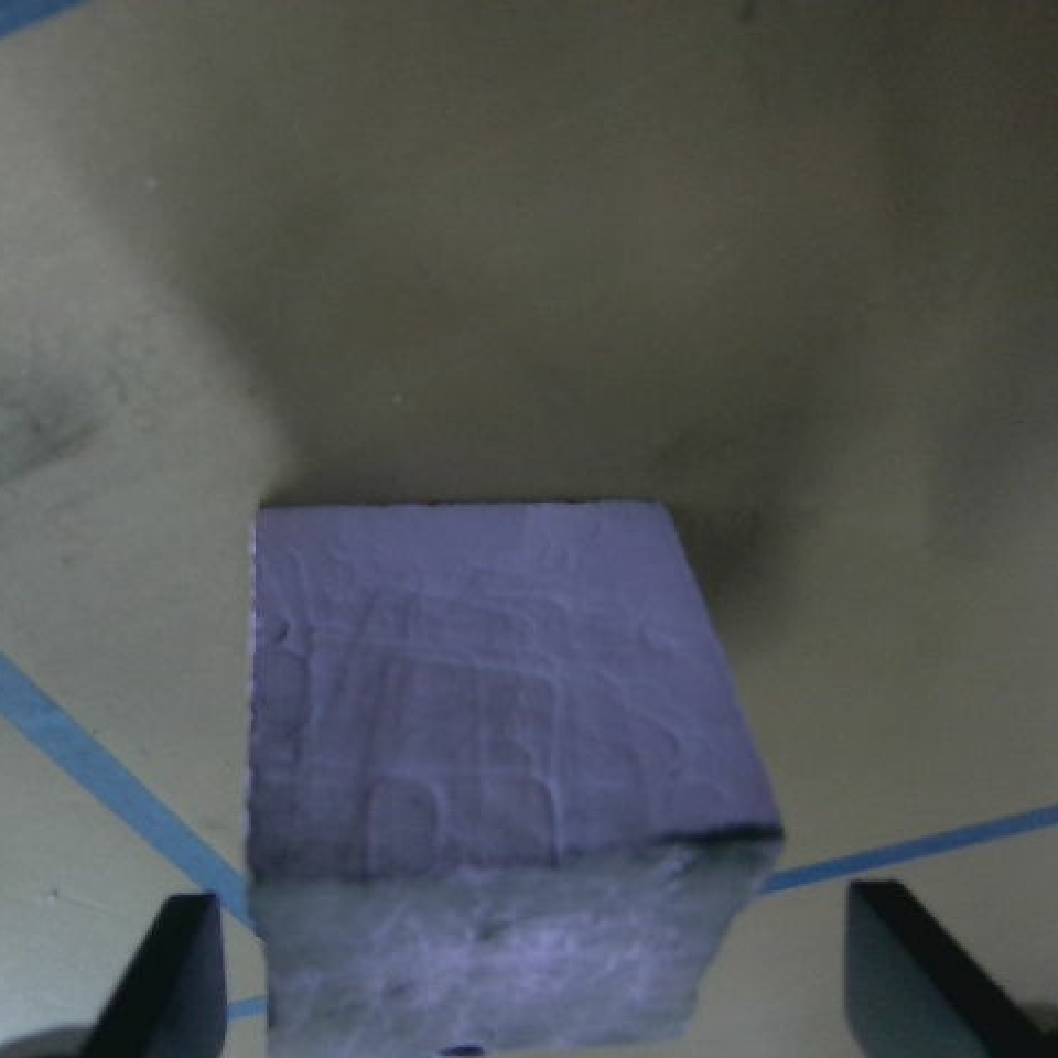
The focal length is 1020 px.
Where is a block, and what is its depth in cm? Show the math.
Pixel: (516, 827)
Edge pixels: (250, 783), (764, 774)
Size in pixels = √((764 − 250)² + (783 − 774)²) = 514 px
Actual size ≈ 6.0 cm
Depth = focal length × actual size / size in pixels = 1020 × 6.0 / 514 = 11.9 cm
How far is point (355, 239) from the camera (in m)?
0.122
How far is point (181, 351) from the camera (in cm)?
13.0
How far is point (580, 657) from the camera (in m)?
0.133
